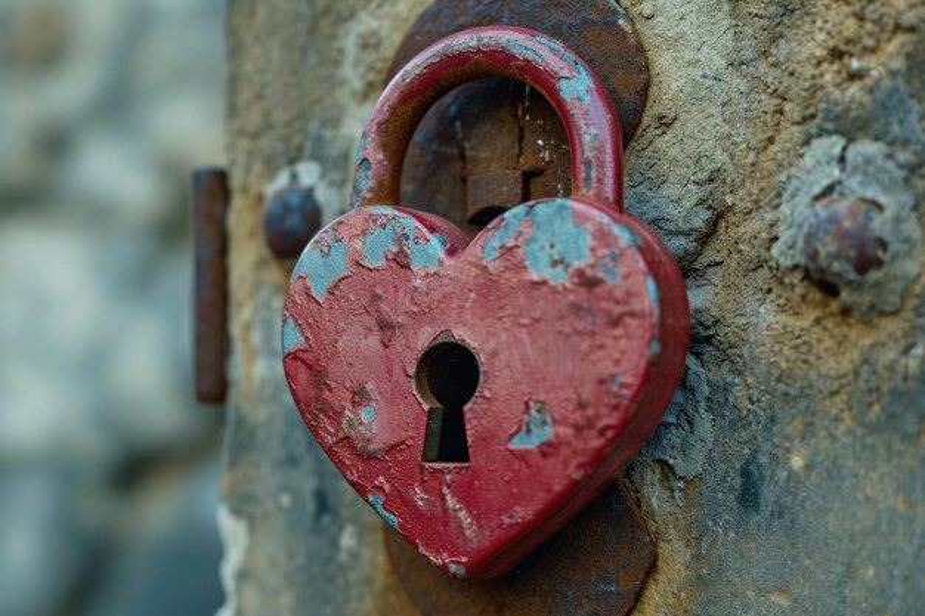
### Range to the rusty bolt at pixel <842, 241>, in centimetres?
21.4

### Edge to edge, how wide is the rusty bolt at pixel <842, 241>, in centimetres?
1.3

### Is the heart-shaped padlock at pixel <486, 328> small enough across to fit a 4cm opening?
no

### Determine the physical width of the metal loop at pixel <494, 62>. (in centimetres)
3.6

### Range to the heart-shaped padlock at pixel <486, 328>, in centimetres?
22.0

